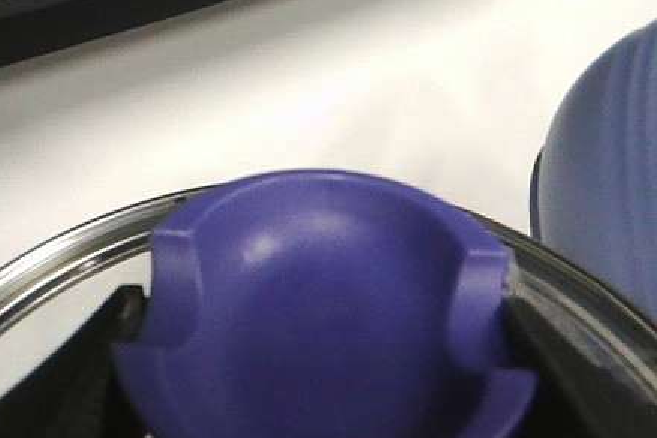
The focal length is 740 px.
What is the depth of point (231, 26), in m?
0.370
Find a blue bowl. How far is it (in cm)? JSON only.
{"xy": [317, 362], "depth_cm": 11.2}
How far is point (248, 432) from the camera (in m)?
0.102
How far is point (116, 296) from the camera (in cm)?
11.2
